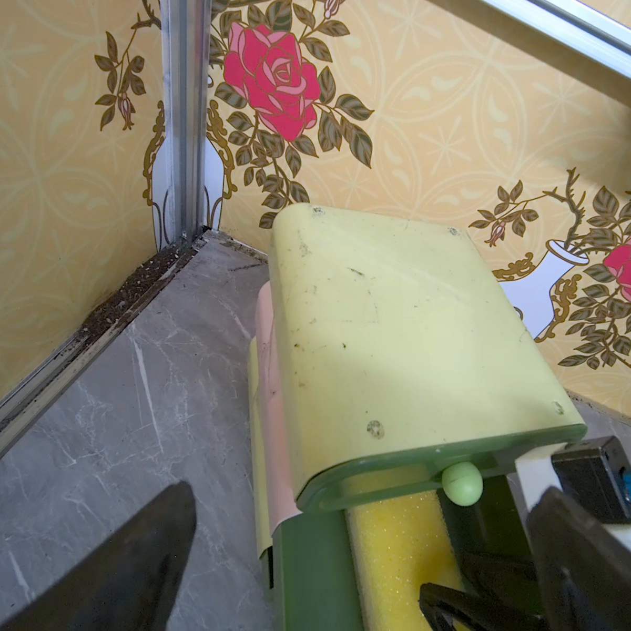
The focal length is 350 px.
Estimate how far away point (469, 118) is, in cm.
41.8
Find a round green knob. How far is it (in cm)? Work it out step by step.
Location: (459, 478)
Endpoints: (446, 493), (480, 475)
Size in the image = √((480 - 446)² + (493 - 475)²) = 38 px
Actual size ≈ 2.3 cm
Depth = focal length · actual size / size in the image = 350 · 2.3 / 38 = 21.2 cm
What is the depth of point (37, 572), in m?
0.265
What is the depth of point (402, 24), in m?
0.379
